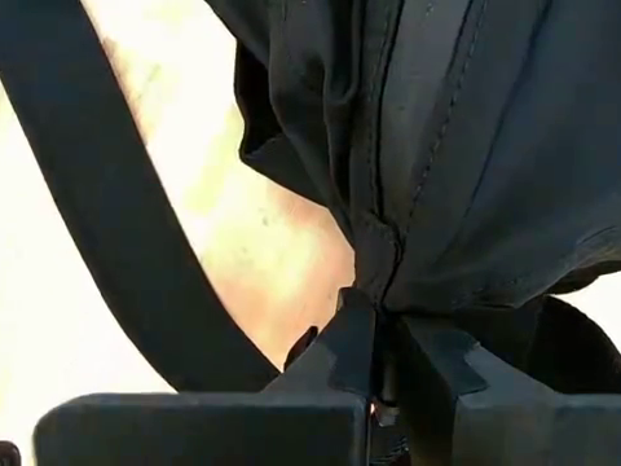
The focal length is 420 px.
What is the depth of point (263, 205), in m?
0.203
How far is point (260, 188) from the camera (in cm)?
20.4
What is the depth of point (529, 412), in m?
0.036
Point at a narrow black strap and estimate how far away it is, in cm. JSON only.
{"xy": [38, 34], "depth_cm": 20.9}
